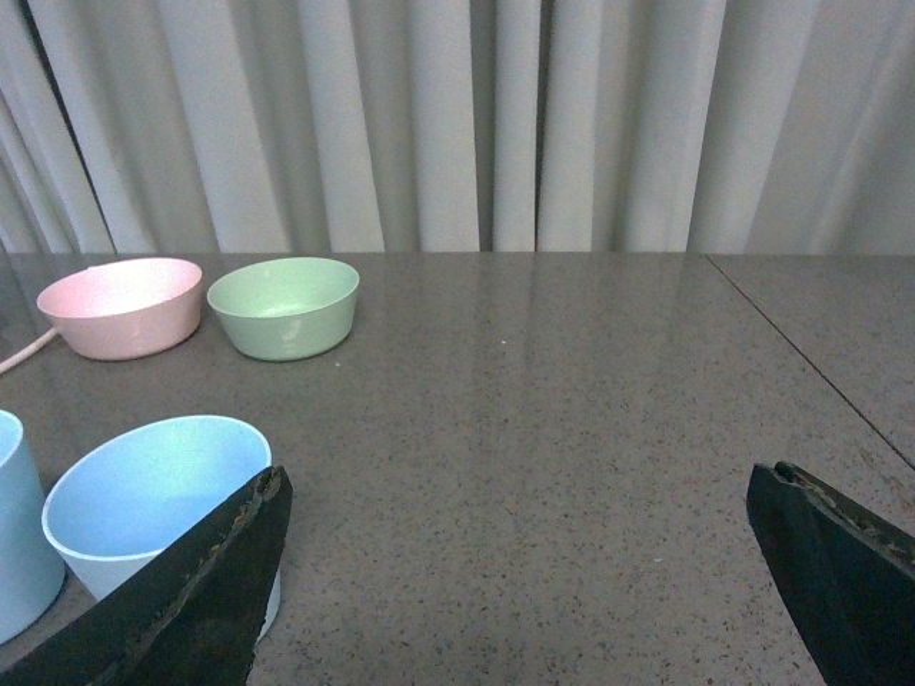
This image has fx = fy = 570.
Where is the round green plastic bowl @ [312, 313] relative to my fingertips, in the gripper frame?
Left: 4.4 inches / down: 4.4 inches / forward: 11.3 inches

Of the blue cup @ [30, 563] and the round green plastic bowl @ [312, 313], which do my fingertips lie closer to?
The blue cup

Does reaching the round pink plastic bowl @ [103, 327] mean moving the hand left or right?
Left

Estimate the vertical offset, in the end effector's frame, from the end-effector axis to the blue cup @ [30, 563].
Down: 4.9 inches

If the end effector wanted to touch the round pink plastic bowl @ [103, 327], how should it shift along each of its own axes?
Left: 10.4 inches / down: 4.7 inches / forward: 11.1 inches

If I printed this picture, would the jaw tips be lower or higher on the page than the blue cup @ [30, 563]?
Higher

